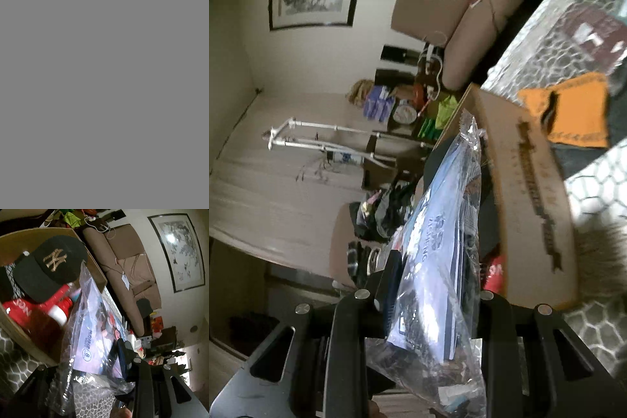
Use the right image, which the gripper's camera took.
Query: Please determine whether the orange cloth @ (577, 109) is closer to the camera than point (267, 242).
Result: yes
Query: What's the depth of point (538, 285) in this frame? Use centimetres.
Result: about 14.4 centimetres
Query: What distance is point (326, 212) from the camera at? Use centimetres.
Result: about 149.6 centimetres
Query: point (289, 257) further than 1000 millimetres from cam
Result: yes
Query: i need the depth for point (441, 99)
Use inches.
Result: about 49.0 inches
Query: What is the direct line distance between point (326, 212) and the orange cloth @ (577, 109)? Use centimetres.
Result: about 164.1 centimetres
